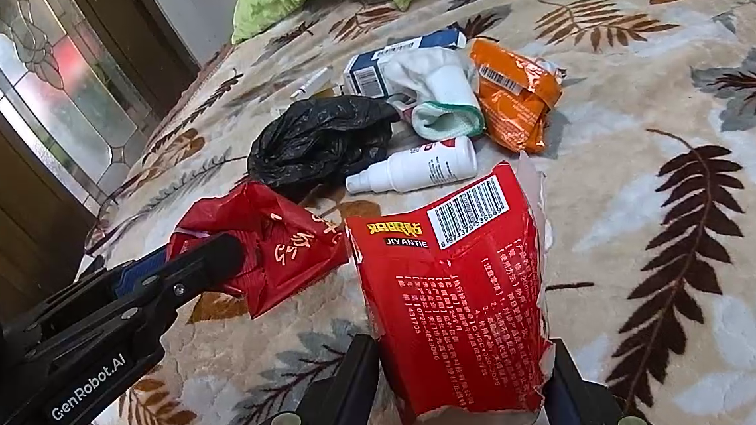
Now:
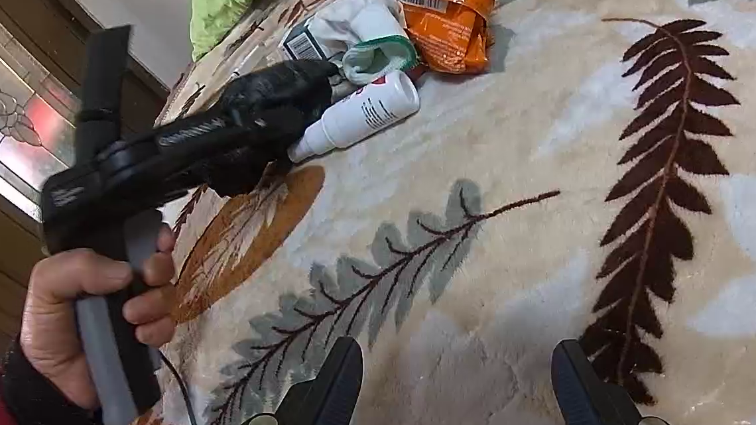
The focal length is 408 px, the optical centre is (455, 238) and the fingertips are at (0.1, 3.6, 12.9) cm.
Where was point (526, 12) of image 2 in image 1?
[580, 101]
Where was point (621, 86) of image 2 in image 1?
[653, 200]
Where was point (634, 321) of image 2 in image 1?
[634, 392]
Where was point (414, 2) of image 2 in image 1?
[491, 78]
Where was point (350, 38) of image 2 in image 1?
[422, 90]
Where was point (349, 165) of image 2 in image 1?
[405, 209]
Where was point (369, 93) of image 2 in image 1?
[438, 153]
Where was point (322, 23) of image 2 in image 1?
[397, 68]
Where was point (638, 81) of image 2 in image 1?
[667, 198]
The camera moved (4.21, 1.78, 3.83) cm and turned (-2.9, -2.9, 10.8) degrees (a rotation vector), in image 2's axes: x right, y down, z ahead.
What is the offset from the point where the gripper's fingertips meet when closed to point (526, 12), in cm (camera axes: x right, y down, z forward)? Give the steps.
In image 1: (580, 101)
Lens distortion: large, but it mostly cancels out here
Without the rotation = (580, 101) rotated by (2.9, 2.9, -10.8) degrees = (575, 51)
Parallax in x = 575 − 526 = 49 px
Pixels from centre = 575 − 455 = 120 px
Depth = (focal length × move right − pixels from centre × move ahead) / parallax = (408 × 4.21 − 120 × 3.83) / 49 = (1717.68 − 459.6) / 49 = 1258.08 / 49 = 25.7 cm
Right of the camera ≈ 5.1 cm
Down from the camera ≈ -16.2 cm
Offset = (right, down, depth) − fingertips = (5.1, -16.2, 25.7) − (0.1, 3.6, 12.9) = (5.0, -19.8, 12.8) cm
Between the fingers? no
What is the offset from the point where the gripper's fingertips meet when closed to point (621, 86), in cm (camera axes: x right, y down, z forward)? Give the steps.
In image 1: (653, 200)
Lens distortion: too large to triangulate
Estimated depth ≈ 17.9 cm
Right of the camera ≈ 8.1 cm
Down from the camera ≈ -7.5 cm
Offset = (right, down, depth) − fingertips = (8.1, -7.5, 17.9) − (0.1, 3.6, 12.9) = (8.0, -11.1, 5.0) cm
Between the fingers? no
